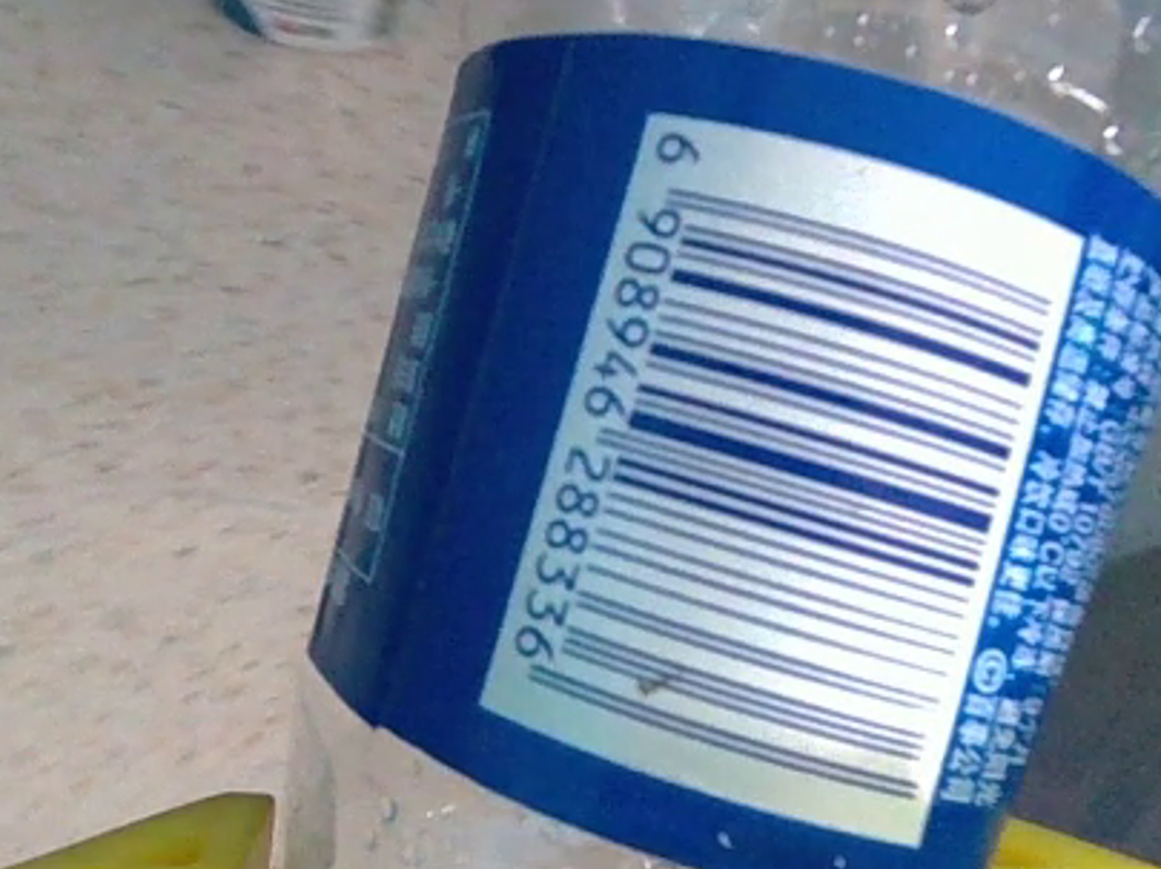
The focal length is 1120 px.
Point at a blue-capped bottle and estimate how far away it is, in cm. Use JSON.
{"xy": [881, 87], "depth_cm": 5.9}
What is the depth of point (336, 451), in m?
0.32
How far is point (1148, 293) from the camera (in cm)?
6.5
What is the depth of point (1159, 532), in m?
0.39
